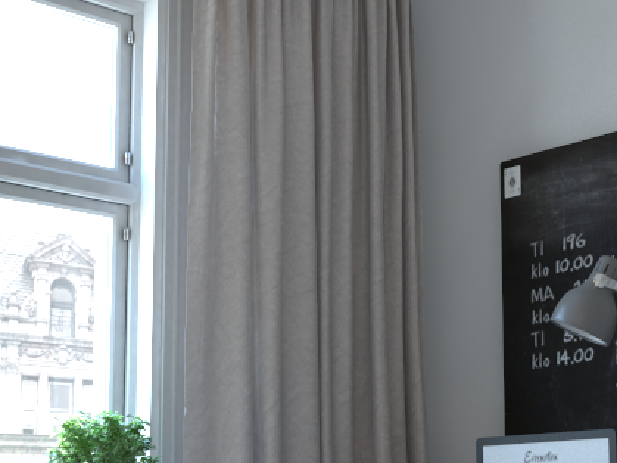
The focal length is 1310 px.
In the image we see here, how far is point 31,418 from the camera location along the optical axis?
3469 mm

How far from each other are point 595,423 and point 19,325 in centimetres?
155

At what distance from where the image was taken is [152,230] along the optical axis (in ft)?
12.1

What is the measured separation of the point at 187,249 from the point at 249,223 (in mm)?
194

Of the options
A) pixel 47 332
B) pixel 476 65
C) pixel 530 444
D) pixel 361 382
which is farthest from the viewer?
pixel 476 65

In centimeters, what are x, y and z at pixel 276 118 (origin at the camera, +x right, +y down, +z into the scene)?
(-9, -31, 368)

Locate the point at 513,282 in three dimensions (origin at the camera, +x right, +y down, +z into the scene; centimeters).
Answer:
(59, 15, 374)

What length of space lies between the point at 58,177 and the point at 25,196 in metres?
0.10

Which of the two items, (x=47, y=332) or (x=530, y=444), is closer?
(x=530, y=444)

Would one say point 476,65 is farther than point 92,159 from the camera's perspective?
Yes

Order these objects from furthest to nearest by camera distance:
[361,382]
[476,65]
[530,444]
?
1. [476,65]
2. [361,382]
3. [530,444]

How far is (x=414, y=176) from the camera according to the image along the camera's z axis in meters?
4.05

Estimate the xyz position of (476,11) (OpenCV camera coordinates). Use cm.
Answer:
(52, -68, 410)

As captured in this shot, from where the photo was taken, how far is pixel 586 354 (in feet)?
11.5

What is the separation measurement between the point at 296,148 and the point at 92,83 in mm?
601

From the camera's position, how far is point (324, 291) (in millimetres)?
3703

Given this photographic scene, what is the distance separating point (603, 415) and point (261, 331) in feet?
3.10

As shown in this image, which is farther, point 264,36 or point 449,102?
point 449,102

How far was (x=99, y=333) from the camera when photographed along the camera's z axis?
12.0 ft

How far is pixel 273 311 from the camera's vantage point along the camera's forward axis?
3.53 metres

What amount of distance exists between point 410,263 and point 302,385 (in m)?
0.58

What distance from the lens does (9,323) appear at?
3.48 meters

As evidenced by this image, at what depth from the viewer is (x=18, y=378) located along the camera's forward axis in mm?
3465
